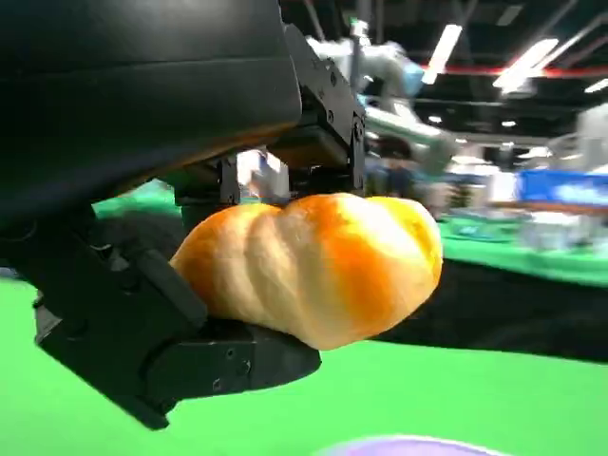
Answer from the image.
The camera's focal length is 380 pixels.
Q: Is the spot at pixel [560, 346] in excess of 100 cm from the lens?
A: no
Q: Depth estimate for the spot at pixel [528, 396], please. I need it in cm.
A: Depth: 33.7 cm.
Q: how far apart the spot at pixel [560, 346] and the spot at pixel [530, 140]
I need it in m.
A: roughly 4.648 m
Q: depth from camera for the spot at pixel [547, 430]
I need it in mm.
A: Looks like 287 mm.
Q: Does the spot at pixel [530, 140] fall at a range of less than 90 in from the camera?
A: no
